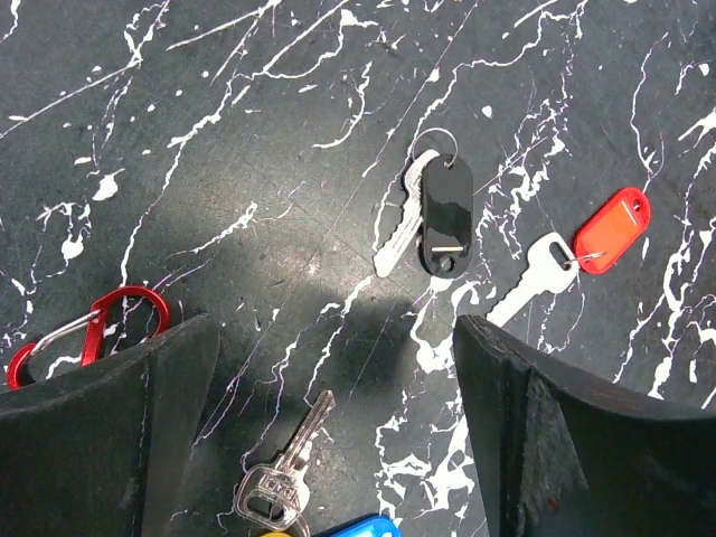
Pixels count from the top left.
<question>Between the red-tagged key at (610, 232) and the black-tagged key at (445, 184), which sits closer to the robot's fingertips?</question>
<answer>the black-tagged key</answer>
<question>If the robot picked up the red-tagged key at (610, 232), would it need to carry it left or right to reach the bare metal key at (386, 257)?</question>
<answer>left</answer>
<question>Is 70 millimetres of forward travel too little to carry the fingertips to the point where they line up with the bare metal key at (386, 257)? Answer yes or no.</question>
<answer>no</answer>
